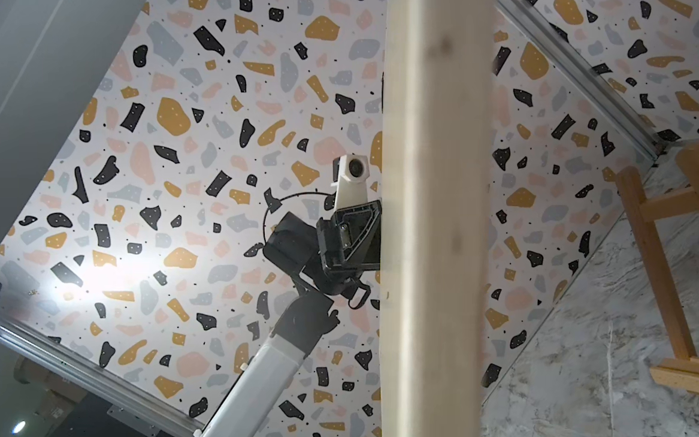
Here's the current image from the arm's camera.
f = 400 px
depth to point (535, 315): 0.833 m.
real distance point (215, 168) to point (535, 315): 0.728 m.
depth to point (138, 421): 0.968 m.
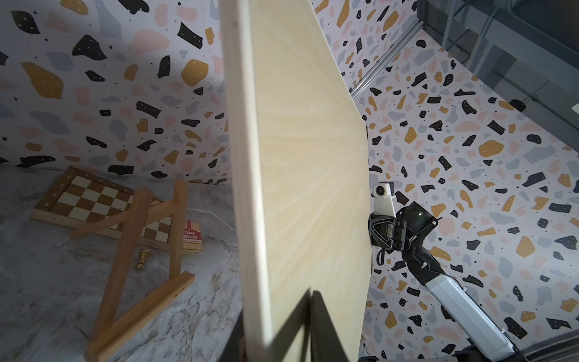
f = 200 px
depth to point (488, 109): 0.675 m.
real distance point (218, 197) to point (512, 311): 1.019 m.
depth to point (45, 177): 0.409 m.
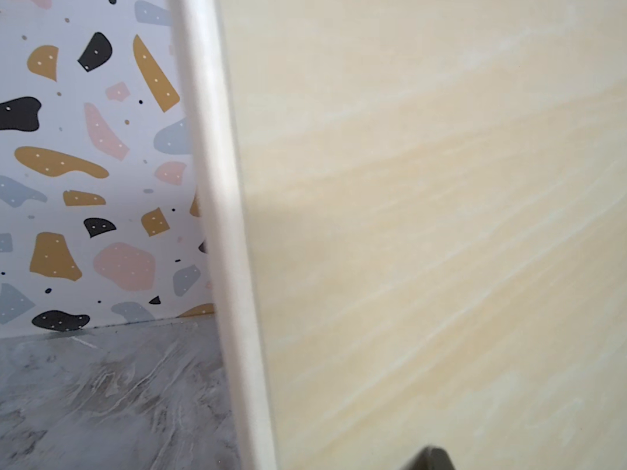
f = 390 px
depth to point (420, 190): 0.071 m.
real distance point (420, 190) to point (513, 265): 0.039 m.
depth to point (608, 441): 0.161 m.
